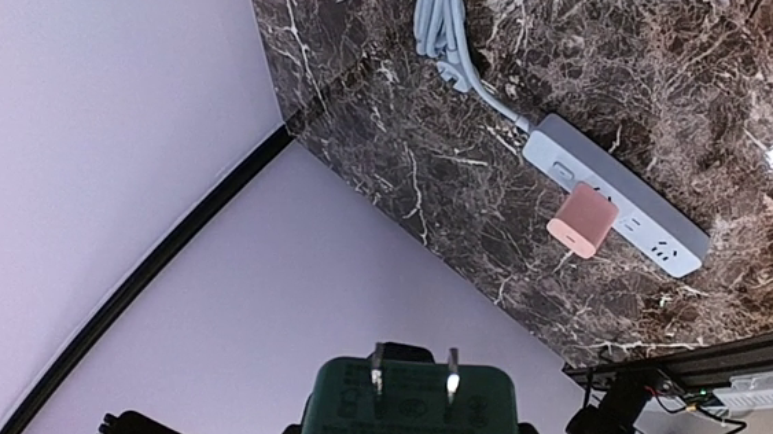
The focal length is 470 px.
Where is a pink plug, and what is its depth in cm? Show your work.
Position in the image: (581, 224)
Endpoints: (565, 246), (602, 196)
Apparent size = sqrt((602 - 565)**2 + (246 - 196)**2) = 62 px
Physical size ~ 4.8 cm
Depth = focal length * physical size / apparent size = 470 * 4.8 / 62 = 36.4 cm
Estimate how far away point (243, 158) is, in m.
0.897
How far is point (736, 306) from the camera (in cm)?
35.1
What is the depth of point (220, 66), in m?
0.661
